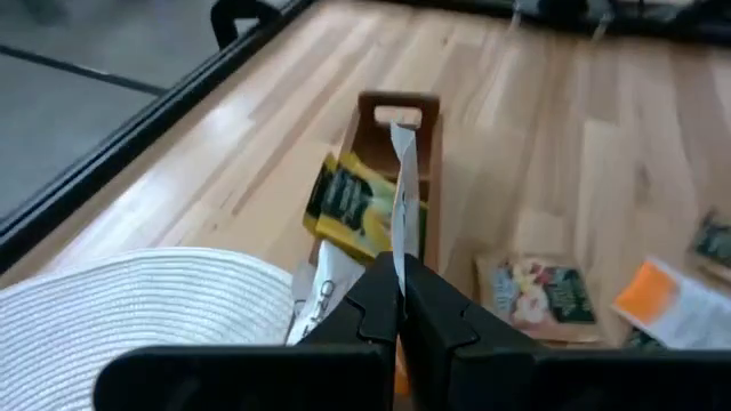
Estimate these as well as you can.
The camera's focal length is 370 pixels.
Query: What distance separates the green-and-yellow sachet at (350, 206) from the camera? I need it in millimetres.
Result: 230 millimetres
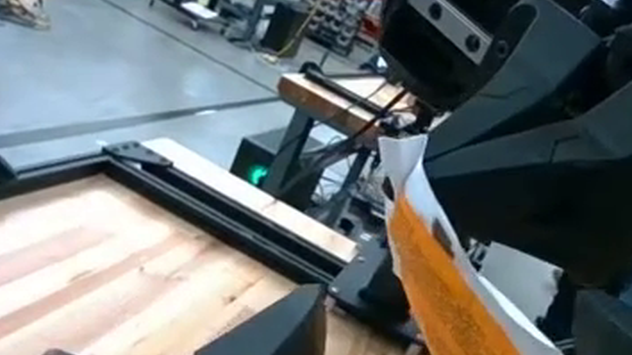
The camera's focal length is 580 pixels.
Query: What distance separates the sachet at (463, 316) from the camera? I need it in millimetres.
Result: 108 millimetres
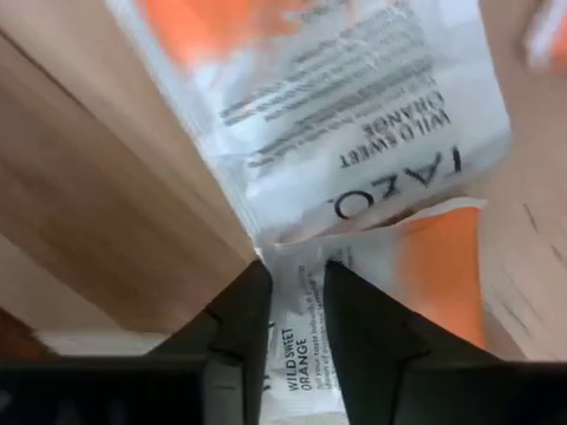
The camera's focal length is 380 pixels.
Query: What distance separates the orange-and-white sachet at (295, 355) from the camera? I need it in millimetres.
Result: 104 millimetres
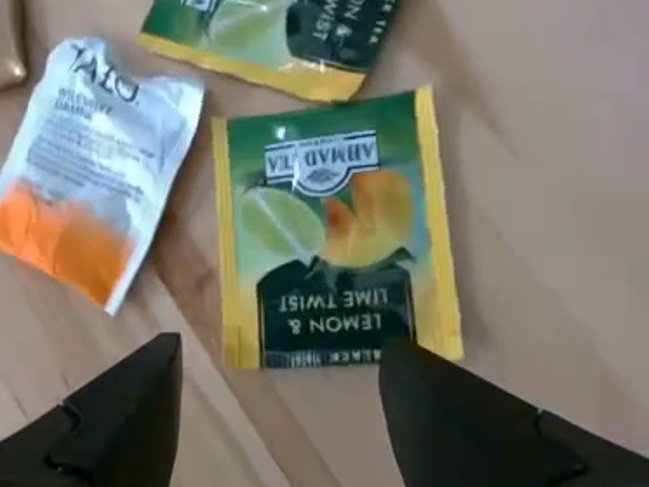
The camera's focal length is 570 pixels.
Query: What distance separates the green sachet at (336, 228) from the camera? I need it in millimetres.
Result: 162 millimetres
